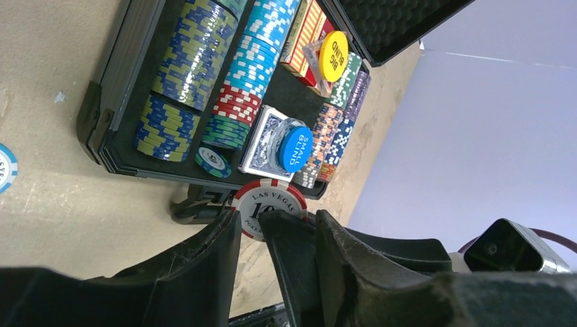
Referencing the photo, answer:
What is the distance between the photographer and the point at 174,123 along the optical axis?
0.187 metres

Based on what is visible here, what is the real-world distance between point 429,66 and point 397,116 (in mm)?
169

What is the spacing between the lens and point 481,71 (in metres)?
0.758

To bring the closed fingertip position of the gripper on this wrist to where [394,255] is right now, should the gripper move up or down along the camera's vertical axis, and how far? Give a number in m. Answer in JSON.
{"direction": "down", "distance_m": 0.028}

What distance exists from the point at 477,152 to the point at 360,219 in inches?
13.05

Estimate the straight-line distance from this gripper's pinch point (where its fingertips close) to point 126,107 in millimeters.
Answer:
115

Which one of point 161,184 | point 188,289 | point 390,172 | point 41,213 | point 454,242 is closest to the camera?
point 188,289

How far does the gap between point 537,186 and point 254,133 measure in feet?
2.269

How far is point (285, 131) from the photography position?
0.948 ft

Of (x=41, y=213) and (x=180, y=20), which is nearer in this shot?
(x=180, y=20)

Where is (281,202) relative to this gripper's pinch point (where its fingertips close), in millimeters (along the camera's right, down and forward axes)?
(2, -7, 0)

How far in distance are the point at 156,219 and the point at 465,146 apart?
727 mm

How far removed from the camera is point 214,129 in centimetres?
22.7

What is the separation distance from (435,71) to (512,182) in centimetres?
35.0

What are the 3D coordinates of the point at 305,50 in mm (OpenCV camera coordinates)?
(12, -109, 275)

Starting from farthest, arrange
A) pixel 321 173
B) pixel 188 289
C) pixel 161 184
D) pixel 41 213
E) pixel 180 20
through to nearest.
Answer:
pixel 321 173 → pixel 161 184 → pixel 41 213 → pixel 180 20 → pixel 188 289

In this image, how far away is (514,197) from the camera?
2.152 ft

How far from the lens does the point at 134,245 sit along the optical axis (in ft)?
0.891

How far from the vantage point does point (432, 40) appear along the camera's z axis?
783mm

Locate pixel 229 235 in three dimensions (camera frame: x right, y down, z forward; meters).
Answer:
(-0.027, 0.029, 0.124)

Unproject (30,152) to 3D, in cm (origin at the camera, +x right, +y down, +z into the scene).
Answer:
(-16.8, -0.9, 18.5)

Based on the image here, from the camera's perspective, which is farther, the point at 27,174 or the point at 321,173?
the point at 321,173

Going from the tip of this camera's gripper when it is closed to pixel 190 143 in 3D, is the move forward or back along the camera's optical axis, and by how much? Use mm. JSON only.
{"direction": "forward", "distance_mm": 73}

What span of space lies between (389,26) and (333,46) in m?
0.167

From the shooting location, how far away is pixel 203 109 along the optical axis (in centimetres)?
20.1

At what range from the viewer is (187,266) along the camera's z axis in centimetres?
7.7
